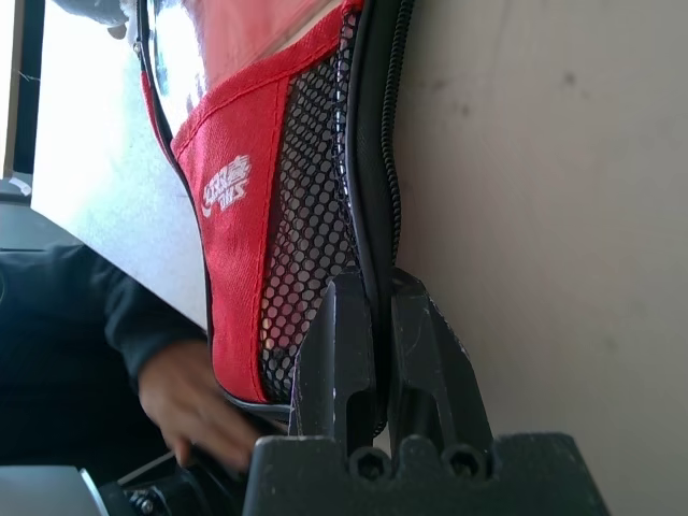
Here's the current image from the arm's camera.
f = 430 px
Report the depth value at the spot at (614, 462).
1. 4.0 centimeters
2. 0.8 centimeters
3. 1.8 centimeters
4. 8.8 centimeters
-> 4
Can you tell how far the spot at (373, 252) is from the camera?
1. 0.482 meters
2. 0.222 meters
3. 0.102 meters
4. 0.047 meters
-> 3
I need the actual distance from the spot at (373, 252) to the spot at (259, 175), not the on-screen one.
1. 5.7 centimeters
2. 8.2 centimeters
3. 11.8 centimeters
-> 1
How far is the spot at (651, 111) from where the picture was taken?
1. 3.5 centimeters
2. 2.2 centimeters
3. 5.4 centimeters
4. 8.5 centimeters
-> 4
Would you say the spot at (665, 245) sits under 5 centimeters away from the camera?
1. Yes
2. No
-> 2
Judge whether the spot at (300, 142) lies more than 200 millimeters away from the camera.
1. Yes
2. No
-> 2
